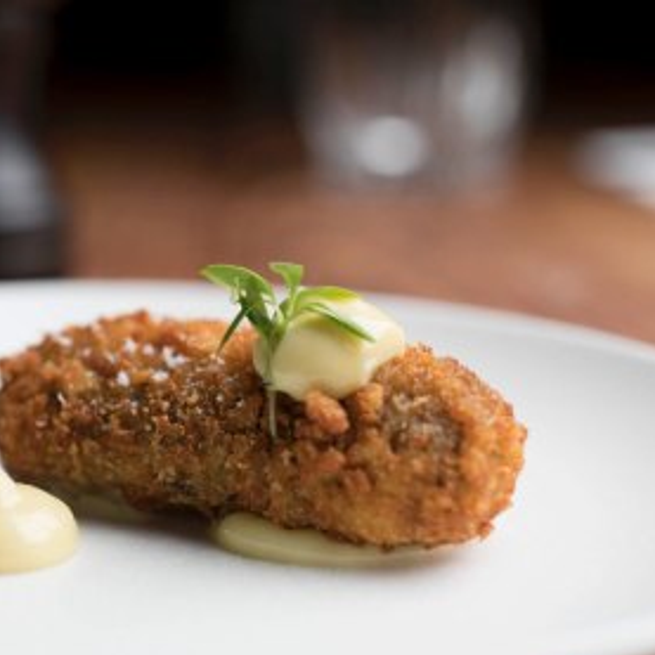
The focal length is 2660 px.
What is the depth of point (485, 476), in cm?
38.4
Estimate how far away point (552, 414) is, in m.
0.442
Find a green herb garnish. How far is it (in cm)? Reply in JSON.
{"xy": [280, 310], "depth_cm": 39.8}
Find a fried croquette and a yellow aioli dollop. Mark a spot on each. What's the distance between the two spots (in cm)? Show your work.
Fried croquette: pixel (228, 450), depth ~ 40.8 cm
Yellow aioli dollop: pixel (301, 545), depth ~ 39.5 cm
Difference in the image plane ~ 1.7 cm
Depth difference = 40.8 - 39.5 = 1.3 cm
Straight-line distance = sqrt(difference in the image plane**2 + depth difference**2) = sqrt(1.7**2 + 1.3**2) = 2.1 cm
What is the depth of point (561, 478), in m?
0.414
